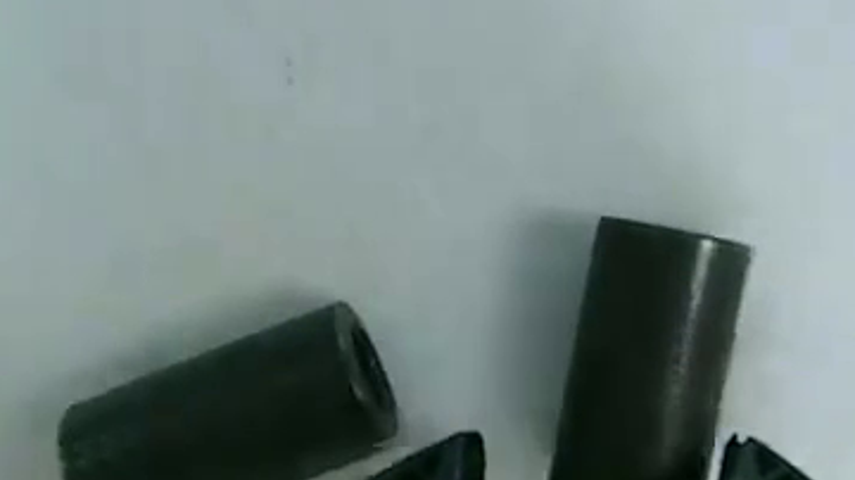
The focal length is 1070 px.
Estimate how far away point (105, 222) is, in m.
0.15
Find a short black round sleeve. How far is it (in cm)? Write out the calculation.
Pixel: (649, 371)
Opposite edges: (568, 366), (720, 396)
Apparent size = √((720 - 568)² + (396 - 366)²) = 155 px
Physical size ≈ 2.0 cm
Depth = focal length · physical size / apparent size = 1070 · 2.0 / 155 = 13.8 cm
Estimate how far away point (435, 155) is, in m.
0.15
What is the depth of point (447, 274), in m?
0.15
